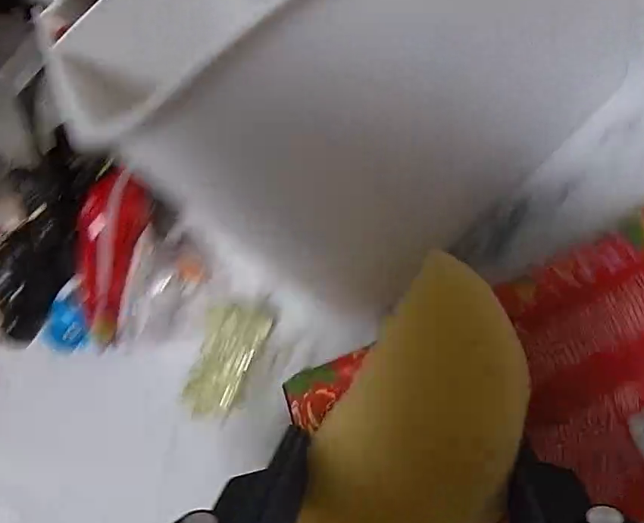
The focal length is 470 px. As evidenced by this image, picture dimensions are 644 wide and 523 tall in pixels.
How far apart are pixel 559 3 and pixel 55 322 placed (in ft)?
0.729

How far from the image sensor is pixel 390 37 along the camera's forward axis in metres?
0.072

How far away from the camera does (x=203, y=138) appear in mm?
67

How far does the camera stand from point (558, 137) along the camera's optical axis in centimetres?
13.9

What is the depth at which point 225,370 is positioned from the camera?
164 millimetres

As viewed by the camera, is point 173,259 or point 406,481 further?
point 173,259

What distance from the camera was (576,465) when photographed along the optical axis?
3.94 inches

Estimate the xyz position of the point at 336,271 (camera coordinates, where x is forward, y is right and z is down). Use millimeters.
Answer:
(111, 3, 2)

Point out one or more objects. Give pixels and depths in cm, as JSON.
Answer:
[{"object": "white marble table", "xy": [95, 462], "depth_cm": 17.6}, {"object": "white bin", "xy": [361, 82], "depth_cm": 7.6}, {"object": "gold wrapper", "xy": [228, 363], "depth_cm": 16.5}, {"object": "red bag", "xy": [110, 242], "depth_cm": 17.4}]

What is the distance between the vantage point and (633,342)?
0.349 feet

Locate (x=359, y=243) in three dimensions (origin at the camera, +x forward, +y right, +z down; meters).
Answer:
(0.109, 0.009, -0.004)

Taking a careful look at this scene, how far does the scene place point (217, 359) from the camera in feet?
0.550

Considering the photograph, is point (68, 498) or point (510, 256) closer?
point (510, 256)

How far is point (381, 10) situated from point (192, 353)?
144mm

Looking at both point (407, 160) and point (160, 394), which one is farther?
point (160, 394)

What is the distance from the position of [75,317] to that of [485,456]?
176 millimetres

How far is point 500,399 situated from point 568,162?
0.095 metres

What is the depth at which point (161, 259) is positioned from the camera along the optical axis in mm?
192
